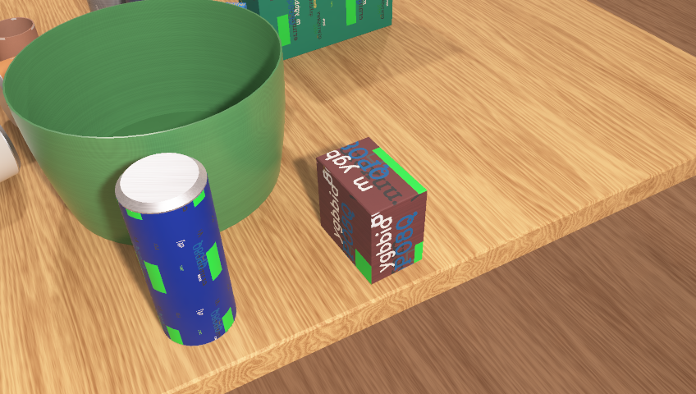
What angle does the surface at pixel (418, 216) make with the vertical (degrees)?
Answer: 0°
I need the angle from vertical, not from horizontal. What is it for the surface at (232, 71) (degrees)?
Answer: 7°
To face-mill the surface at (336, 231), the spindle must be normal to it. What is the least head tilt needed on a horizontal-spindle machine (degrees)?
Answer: 0°
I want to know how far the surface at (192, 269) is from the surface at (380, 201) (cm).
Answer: 13.4 cm
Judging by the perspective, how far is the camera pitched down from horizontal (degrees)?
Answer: 42°
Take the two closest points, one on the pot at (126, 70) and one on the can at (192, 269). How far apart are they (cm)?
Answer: 4.2 cm
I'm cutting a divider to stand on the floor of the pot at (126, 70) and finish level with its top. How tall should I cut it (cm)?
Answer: 11.5 cm
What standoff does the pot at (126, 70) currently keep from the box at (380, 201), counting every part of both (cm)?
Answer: 4.9 cm
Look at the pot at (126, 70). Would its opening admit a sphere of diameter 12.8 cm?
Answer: yes
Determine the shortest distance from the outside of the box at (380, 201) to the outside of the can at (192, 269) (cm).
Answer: 9.4 cm
